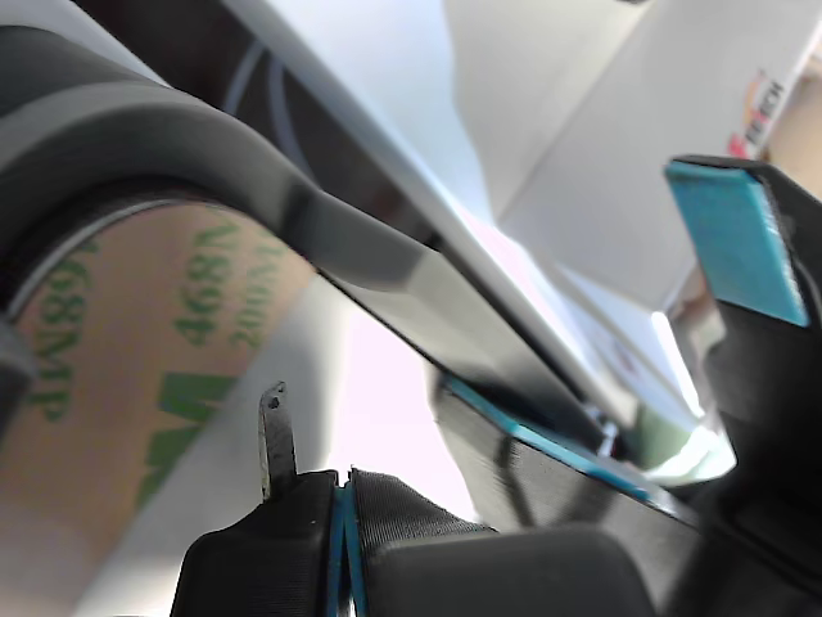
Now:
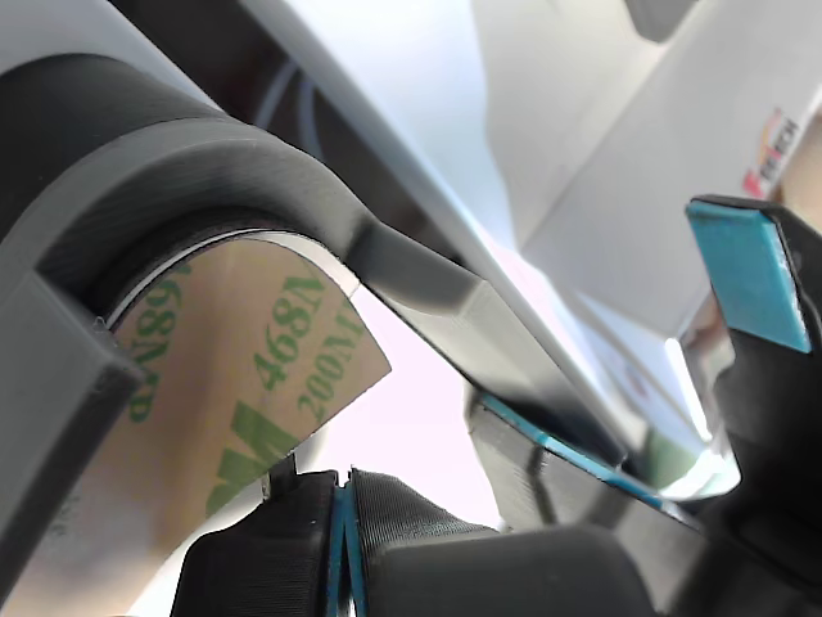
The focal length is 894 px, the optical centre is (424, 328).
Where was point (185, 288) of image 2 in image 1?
[93, 268]
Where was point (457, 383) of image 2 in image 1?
[418, 366]
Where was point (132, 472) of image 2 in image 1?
[50, 477]
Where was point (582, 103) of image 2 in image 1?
[557, 68]
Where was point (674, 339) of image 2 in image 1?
[661, 313]
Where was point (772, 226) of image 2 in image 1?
[759, 187]
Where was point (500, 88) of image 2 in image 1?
[469, 53]
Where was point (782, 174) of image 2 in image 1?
[769, 137]
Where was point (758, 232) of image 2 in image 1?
[744, 193]
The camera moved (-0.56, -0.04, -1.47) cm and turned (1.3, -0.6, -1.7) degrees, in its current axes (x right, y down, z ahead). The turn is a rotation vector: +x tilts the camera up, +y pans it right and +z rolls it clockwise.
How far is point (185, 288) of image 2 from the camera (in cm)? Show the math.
Same point in image 1: (93, 268)
Lens distortion: too large to triangulate
Estimated depth ≈ 10.3 cm
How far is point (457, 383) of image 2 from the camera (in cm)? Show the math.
Same point in image 1: (418, 366)
Lens distortion: small
With the camera's turn undone = (418, 366) rotated by (-1.3, 0.6, 1.7) degrees = (426, 386)
Shift in x = 426 − 457 = -31 px
Pixels from centre = 426 − 424 = 2 px
Depth = (focal length × move right − pixels from centre × move ahead) / shift = (894 × (-0.56) − 2 × (-1.47)) / (-31) = (-500.64 − (-2.94)) / (-31) = -497.7 / (-31) = 16.1 cm
